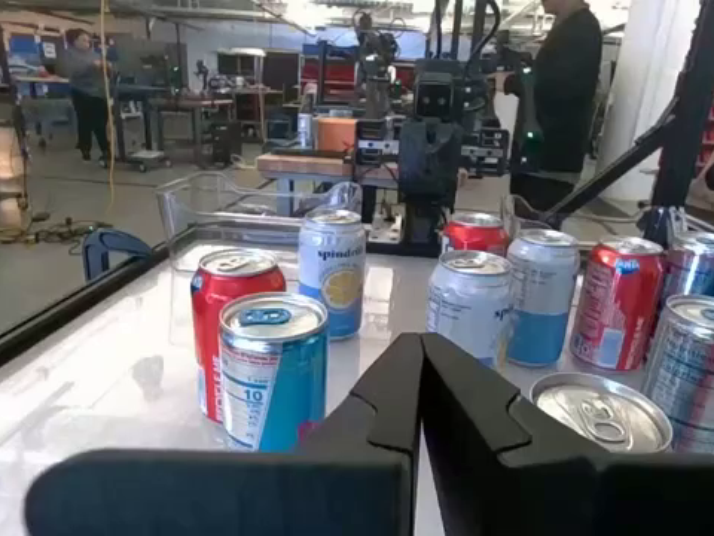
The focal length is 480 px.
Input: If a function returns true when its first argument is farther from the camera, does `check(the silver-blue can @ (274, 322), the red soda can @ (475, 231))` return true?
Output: no
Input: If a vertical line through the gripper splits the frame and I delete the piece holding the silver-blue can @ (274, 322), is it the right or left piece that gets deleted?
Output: left
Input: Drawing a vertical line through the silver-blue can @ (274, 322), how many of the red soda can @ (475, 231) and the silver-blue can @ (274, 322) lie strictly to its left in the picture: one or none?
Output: none
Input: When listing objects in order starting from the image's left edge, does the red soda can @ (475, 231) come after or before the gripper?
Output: after
